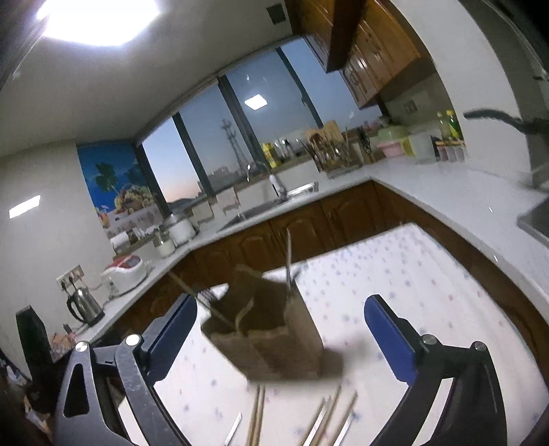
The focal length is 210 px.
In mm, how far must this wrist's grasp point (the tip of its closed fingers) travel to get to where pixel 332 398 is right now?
215

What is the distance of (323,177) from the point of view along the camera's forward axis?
1688mm

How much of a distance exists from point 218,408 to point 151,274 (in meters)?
1.323

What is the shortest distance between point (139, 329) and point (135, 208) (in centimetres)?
145.8

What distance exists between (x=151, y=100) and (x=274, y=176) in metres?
1.513

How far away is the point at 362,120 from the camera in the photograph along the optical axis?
1589mm

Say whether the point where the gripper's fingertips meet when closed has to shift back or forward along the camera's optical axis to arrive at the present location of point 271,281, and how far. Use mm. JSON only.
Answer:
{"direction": "forward", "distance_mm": 158}

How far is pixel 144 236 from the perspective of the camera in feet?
5.779

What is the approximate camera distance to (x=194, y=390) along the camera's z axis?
306 mm

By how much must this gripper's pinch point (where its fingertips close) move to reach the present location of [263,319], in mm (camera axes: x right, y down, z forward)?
(-25, 87, 165)

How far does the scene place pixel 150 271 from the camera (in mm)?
1391

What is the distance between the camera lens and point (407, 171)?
0.848 m

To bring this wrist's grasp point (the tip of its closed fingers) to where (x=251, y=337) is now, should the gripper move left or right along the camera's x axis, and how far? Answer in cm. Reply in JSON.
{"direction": "left", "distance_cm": 3.8}

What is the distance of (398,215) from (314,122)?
1.285 meters

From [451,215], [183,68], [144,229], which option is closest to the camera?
[451,215]

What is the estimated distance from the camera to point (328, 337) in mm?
329

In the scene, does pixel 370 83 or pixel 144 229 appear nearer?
pixel 370 83

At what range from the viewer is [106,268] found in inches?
40.81

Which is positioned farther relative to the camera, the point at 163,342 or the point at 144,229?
the point at 144,229

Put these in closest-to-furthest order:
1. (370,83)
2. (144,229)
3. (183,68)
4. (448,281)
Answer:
(448,281) < (370,83) < (183,68) < (144,229)

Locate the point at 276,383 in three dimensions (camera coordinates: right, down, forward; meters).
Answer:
(-0.004, 0.236, 0.278)

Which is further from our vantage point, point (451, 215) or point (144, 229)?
point (144, 229)

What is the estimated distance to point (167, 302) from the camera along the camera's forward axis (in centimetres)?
119.8

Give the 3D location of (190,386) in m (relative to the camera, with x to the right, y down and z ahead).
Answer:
(-0.180, 0.306, 0.319)

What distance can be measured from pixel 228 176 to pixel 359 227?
1396 mm

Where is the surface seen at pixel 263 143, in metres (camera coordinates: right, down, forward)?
(-0.156, -0.873, 1.878)

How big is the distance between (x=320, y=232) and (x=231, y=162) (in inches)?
47.96
